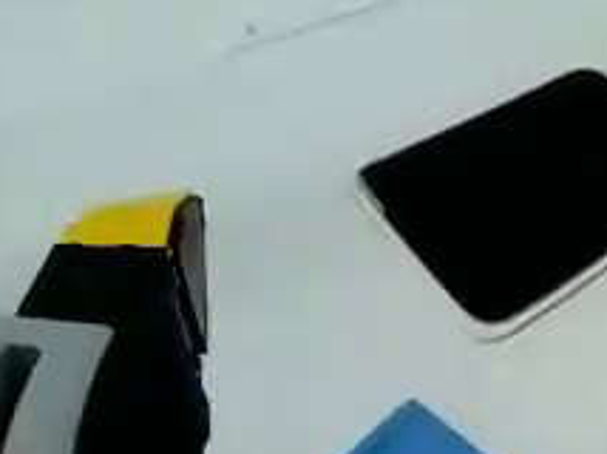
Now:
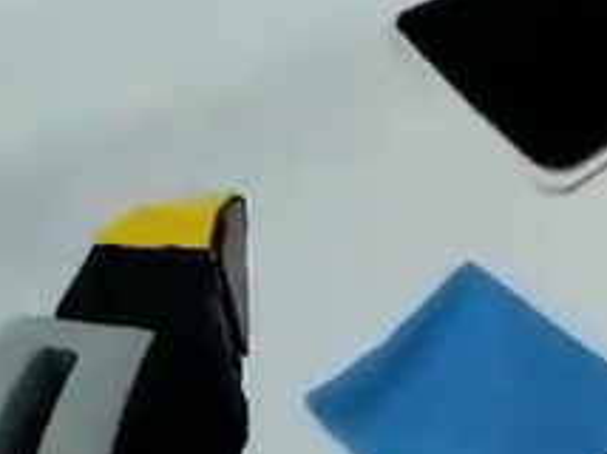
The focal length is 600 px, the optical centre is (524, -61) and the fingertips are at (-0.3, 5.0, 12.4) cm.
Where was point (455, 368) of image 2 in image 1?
out of view
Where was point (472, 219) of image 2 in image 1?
[414, 364]
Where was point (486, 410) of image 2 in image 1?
out of view
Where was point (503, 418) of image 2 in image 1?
out of view
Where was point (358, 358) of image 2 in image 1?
out of view
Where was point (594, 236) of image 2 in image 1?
[522, 382]
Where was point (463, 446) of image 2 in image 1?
out of view
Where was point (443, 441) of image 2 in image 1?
out of view
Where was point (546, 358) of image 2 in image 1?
out of view
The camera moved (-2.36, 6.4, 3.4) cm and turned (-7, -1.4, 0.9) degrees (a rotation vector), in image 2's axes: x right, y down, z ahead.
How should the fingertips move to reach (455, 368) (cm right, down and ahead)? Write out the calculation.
Match in image 1: out of view, so can't triangulate
Depth by eye ≈ 17.5 cm
Right of the camera ≈ -2.5 cm
Down from the camera ≈ 15.5 cm
From the fingertips = (right, down, depth) − fingertips = (-2.5, 15.5, 17.5) − (-0.3, 5.0, 12.4) = (-2.2, 10.5, 5.1) cm
Is that point where the fingertips would close? no
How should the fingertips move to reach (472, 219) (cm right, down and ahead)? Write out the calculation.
Match in image 1: (414, 364)
Lens distortion: too large to triangulate
Depth by eye ≈ 25.0 cm
Right of the camera ≈ -2.4 cm
Down from the camera ≈ 12.7 cm
From the fingertips = (right, down, depth) − fingertips = (-2.4, 12.7, 25.0) − (-0.3, 5.0, 12.4) = (-2.1, 7.7, 12.6) cm
Is that point where the fingertips would close? no
